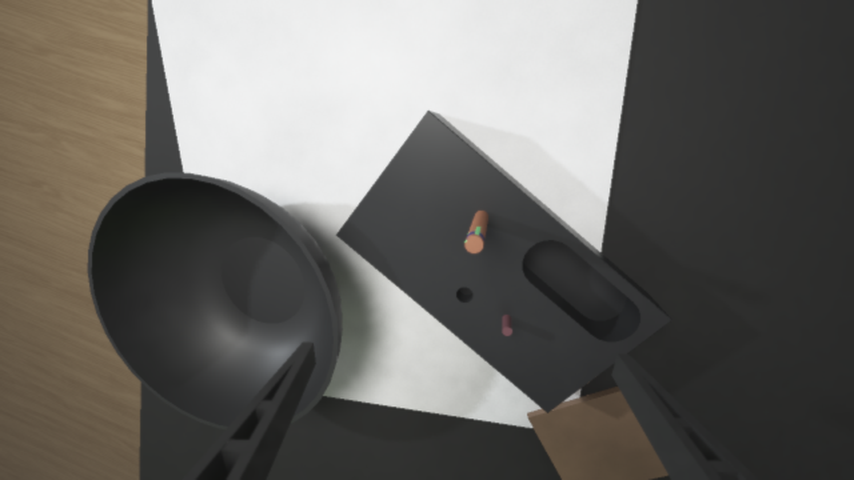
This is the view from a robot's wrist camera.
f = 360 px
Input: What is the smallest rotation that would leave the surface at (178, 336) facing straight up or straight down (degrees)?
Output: 55
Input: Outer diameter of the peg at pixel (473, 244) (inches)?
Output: 0.3
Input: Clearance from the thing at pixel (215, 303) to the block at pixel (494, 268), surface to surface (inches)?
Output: 0.5
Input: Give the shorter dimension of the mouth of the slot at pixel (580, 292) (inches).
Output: 1.1
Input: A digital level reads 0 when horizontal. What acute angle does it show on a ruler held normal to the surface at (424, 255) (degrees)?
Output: 90
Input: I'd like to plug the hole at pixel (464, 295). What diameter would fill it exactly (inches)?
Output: 0.4
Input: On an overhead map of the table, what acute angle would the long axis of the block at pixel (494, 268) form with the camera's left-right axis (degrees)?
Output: 39
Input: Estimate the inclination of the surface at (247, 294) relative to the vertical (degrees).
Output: 90
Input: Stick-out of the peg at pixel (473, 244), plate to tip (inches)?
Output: 2.0
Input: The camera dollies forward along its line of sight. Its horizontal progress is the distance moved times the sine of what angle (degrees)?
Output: 20
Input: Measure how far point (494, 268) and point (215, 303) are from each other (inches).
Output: 8.5
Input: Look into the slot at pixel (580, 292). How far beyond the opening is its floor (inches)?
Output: 0.9
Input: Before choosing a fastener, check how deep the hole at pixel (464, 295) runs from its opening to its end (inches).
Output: 0.4
